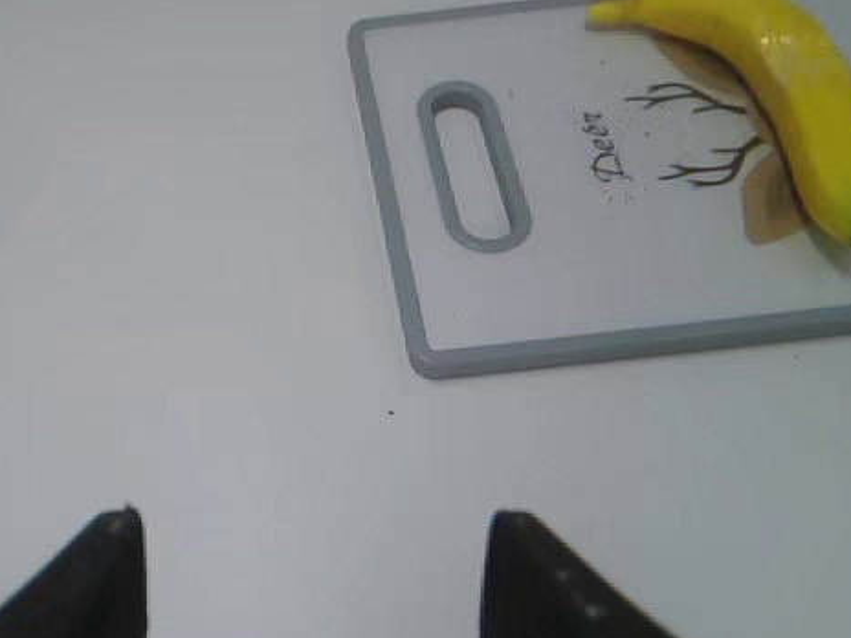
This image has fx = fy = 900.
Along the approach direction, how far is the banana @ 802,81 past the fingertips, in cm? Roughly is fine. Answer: Approx. 34 cm
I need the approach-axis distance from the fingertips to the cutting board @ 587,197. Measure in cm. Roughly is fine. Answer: Approx. 33 cm
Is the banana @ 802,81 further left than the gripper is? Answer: No
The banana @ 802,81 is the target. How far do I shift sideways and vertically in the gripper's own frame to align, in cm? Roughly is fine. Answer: Right by 23 cm, then up by 4 cm
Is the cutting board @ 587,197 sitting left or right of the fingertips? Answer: Right
